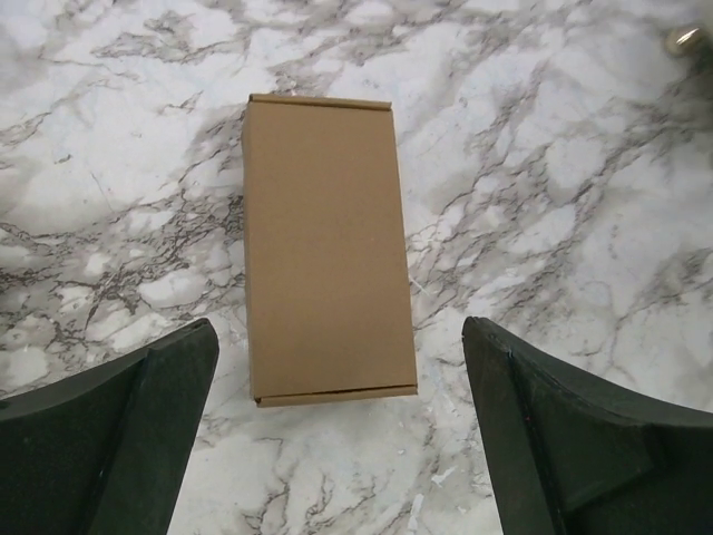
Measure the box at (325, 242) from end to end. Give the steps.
Actual span ≈ 18.1 cm
Endpoints: (317, 98), (334, 401)
Span in pixels = √((334 − 317)² + (401 − 98)²) = 303 px
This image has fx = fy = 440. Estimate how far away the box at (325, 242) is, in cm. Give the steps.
Distance from the camera = focal length × actual span / span in pixels = 440 × 18.1 / 303 = 26.3 cm
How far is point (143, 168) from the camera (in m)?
0.288
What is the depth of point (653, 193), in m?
0.388
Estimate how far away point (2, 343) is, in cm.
24.9
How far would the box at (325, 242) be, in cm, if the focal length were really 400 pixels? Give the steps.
Distance from the camera = focal length × actual span / span in pixels = 400 × 18.1 / 303 = 23.9 cm
